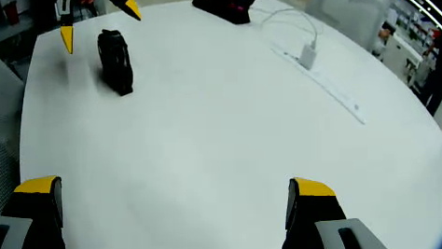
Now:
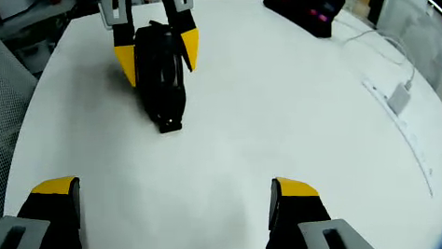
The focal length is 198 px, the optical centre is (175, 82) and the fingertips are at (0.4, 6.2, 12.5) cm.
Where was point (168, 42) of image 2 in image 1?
[120, 40]
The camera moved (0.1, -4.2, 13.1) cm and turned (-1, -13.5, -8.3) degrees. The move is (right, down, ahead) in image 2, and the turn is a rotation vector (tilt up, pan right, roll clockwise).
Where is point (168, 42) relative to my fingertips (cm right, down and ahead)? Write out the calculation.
In image 1: (120, 40)
Lens distortion: small
With the camera's turn undone = (120, 40) rotated by (1, 13.5, 8.3) degrees = (174, 34)
Disparity in y = 34 - 42 = -8 px, too small to triangulate
Depth by eye ≈ 18.4 cm
Right of the camera = (x - centre x) * depth / focal length = (168 - 175) * 18.4 / 198 = -0.7 cm
Down from the camera = (y - centre y) * depth / focal length = (42 - 82) * 18.4 / 198 = -3.7 cm
Offset = (right, down, depth) - fingertips = (-0.7, -3.7, 18.4) - (0.4, 6.2, 12.5) = (-1.1, -9.9, 5.9) cm
Would closing now pinch that exact spot? no
